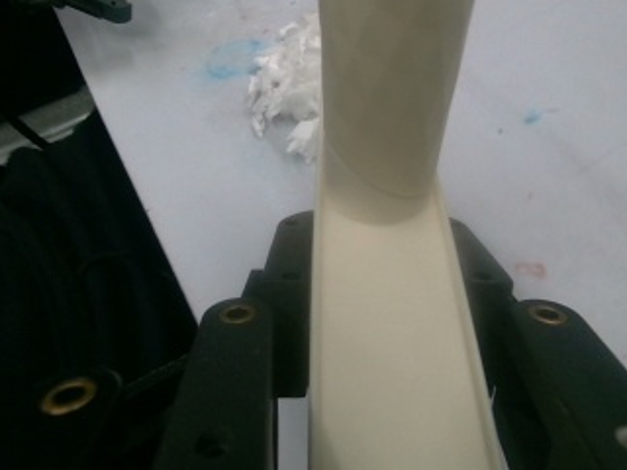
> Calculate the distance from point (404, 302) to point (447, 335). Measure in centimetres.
1.0 cm
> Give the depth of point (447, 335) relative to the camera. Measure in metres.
0.074 m
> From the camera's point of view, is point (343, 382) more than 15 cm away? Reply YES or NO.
NO
